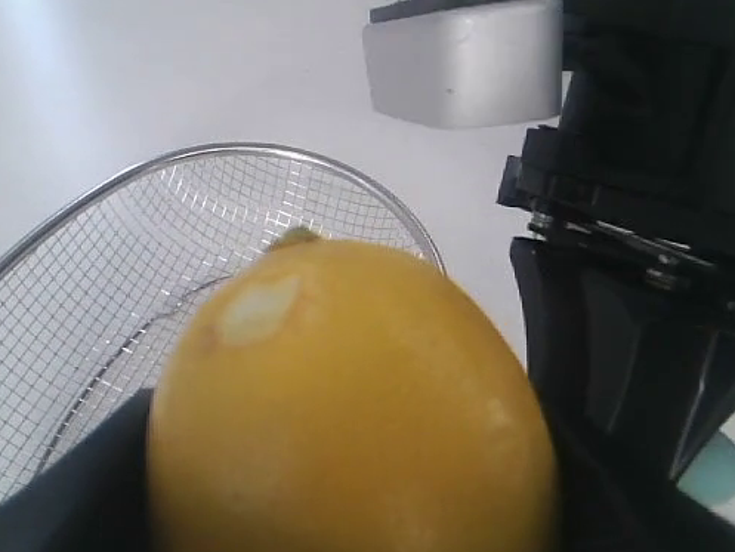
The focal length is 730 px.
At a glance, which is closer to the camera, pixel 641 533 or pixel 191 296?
pixel 641 533

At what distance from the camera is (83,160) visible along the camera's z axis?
455 millimetres

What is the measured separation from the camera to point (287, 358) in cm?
8.9

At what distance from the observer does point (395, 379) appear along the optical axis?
0.09 m

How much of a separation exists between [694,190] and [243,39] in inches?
17.33

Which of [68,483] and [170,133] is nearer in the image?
[68,483]

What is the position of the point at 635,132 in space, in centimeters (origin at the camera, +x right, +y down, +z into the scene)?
(5.8, -3.1, 16.1)

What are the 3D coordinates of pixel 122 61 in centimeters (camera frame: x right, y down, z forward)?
(-17.7, -15.4, 51.4)

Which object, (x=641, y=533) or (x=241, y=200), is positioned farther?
(x=241, y=200)

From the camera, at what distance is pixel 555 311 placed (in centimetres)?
17.6

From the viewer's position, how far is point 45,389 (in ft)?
1.15

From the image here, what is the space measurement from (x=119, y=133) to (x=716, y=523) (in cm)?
45.3

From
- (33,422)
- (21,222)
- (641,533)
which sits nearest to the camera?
(641,533)

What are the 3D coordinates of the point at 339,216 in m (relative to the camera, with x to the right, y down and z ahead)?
(-0.015, -0.032, 0.387)

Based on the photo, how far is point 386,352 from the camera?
3.56 inches

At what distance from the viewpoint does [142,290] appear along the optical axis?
1.266 feet

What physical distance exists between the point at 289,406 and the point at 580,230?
10.8 centimetres

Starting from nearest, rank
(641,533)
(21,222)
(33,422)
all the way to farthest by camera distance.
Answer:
(641,533)
(33,422)
(21,222)

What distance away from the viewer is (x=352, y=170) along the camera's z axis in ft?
1.22

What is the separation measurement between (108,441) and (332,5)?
52.6 cm

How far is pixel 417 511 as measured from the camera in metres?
0.09

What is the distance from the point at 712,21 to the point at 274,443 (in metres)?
0.13

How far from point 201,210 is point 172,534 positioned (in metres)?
0.32
